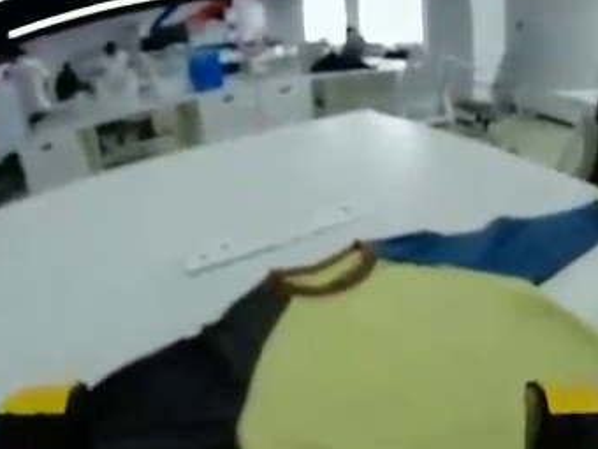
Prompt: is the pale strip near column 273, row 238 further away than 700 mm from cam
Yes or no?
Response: no

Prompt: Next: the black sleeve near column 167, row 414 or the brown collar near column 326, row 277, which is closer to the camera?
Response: black sleeve

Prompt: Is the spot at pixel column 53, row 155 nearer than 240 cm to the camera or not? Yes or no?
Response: yes

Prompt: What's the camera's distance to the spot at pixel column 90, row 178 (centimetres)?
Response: 88.3

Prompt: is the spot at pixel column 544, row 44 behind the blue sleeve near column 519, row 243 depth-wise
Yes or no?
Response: yes

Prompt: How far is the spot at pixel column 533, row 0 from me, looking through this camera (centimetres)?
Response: 338.1

